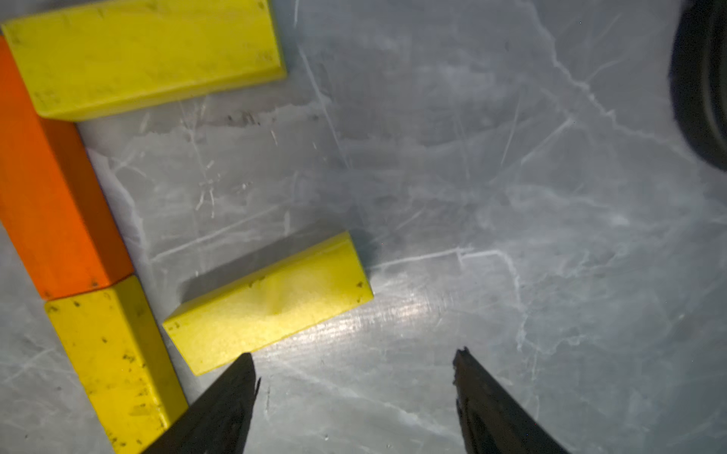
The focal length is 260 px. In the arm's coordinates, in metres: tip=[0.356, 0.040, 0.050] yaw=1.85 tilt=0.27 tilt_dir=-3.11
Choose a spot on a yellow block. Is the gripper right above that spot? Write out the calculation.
Yellow block: at (314, 286)
Going straight down, the gripper lands at: (352, 309)
Gap right in the image ≈ -0.017 m
Gap up in the image ≈ 0.020 m
Image right, in the arm's axes = (cos(yaw), sin(yaw)) = (cos(1.85), sin(1.85)) = (-0.276, 0.961)
Image up, in the arm's axes = (-sin(yaw), cos(yaw)) = (-0.961, -0.276)
Move = gap right × image right + gap up × image up = -0.017 × (-0.276, 0.961) + 0.020 × (-0.961, -0.276) = (-0.015, -0.022) m
Target = tip + move = (0.356, 0.040) + (-0.015, -0.022) = (0.341, 0.018) m
Length of the move = √((-0.015)² + (-0.022)²) = 0.027 m
Lined up (within 0.02 m)? 0.027 ≥ 0.02, so no
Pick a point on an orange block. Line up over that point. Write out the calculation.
Orange block: at (56, 220)
Going straight down, the gripper lands at: (352, 309)
Gap right in the image ≈ -0.117 m
Gap up in the image ≈ 0.048 m
Image right, in the arm's axes = (cos(yaw), sin(yaw)) = (cos(1.85), sin(1.85)) = (-0.276, 0.961)
Image up, in the arm's axes = (-sin(yaw), cos(yaw)) = (-0.961, -0.276)
Move = gap right × image right + gap up × image up = -0.117 × (-0.276, 0.961) + 0.048 × (-0.961, -0.276) = (-0.014, -0.126) m
Target = tip + move = (0.356, 0.040) + (-0.014, -0.126) = (0.342, -0.086) m
Length of the move = √((-0.014)² + (-0.126)²) = 0.127 m
Lined up already (within 0.02 m)? 0.127 ≥ 0.02, so no
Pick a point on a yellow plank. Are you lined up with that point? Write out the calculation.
Yellow plank: at (104, 324)
Going straight down, the gripper lands at: (352, 309)
Gap right in the image ≈ -0.108 m
Gap up in the image ≈ 0.006 m (measured parallel to the ground, though from here the point appears below the landing spot)
Image right, in the arm's axes = (cos(yaw), sin(yaw)) = (cos(1.85), sin(1.85)) = (-0.276, 0.961)
Image up, in the arm's axes = (-sin(yaw), cos(yaw)) = (-0.961, -0.276)
Move = gap right × image right + gap up × image up = -0.108 × (-0.276, 0.961) + 0.006 × (-0.961, -0.276) = (0.024, -0.105) m
Target = tip + move = (0.356, 0.040) + (0.024, -0.105) = (0.380, -0.065) m
Length of the move = √(0.024² + (-0.105)²) = 0.108 m
Lined up (within 0.02 m)? 0.108 ≥ 0.02, so no
